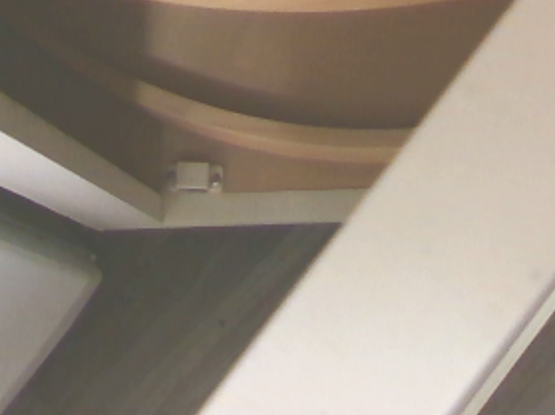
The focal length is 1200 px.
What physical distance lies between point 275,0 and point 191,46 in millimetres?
344

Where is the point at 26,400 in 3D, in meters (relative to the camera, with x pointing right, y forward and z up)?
(-0.195, 0.962, -0.152)

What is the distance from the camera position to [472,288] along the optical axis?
119 millimetres

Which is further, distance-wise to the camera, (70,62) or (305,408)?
(70,62)

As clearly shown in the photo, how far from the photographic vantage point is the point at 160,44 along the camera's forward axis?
84.0cm

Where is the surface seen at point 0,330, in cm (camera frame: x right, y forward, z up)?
(-17.7, 79.6, -8.0)

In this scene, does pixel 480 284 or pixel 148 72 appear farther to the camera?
pixel 148 72

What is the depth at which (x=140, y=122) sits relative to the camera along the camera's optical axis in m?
0.856

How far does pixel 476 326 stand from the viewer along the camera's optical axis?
11.8 cm

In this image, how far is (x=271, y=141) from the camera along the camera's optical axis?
0.814 meters

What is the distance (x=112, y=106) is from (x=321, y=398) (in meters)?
0.746

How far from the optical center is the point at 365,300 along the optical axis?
0.394 feet

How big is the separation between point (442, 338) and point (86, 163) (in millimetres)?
608

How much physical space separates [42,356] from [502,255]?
0.802 m

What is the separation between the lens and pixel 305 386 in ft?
0.393

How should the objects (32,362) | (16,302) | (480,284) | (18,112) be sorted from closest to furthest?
(480,284), (18,112), (16,302), (32,362)

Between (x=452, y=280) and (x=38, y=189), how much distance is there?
63.2cm

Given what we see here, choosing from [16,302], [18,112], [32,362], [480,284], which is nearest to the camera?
[480,284]

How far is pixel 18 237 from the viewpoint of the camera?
76.9 centimetres

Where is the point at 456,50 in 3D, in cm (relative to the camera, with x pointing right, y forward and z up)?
(11.7, 79.2, 10.3)

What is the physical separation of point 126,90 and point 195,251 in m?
0.178

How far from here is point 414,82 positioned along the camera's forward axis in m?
0.808

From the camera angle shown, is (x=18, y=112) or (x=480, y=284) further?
(x=18, y=112)
